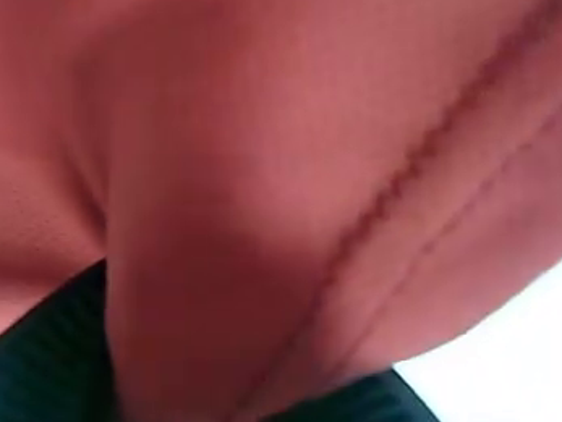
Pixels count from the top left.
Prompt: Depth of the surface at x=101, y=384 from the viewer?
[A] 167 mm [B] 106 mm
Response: [B] 106 mm

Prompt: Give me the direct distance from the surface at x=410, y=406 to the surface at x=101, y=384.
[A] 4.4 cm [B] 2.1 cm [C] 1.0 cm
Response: [A] 4.4 cm

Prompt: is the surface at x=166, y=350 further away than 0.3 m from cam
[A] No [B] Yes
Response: [A] No

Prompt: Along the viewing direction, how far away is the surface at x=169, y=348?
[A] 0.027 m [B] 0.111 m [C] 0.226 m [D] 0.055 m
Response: [B] 0.111 m

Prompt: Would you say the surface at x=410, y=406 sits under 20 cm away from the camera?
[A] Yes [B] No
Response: [A] Yes

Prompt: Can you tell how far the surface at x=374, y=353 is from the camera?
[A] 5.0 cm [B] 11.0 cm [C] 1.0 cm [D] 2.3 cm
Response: [B] 11.0 cm

